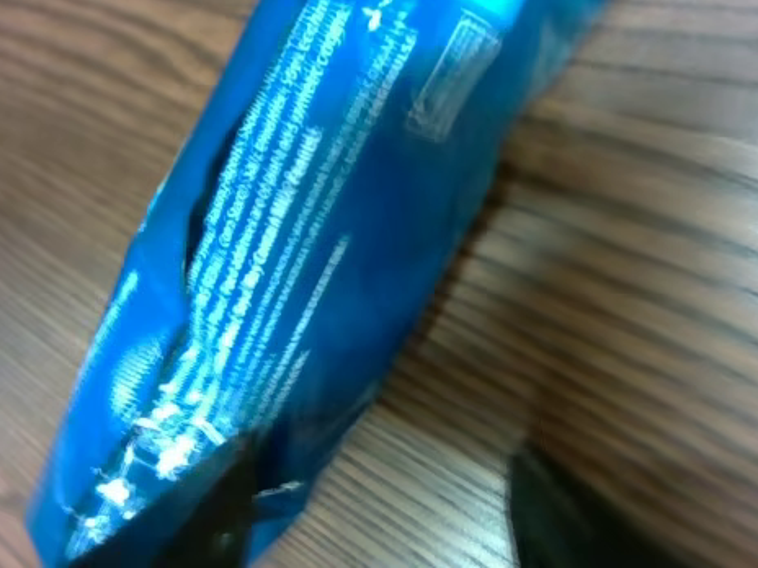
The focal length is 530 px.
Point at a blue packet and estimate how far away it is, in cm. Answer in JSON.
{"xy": [314, 206], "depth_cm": 7.6}
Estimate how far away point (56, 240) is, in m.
0.161
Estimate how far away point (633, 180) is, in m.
0.090
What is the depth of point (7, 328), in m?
0.176
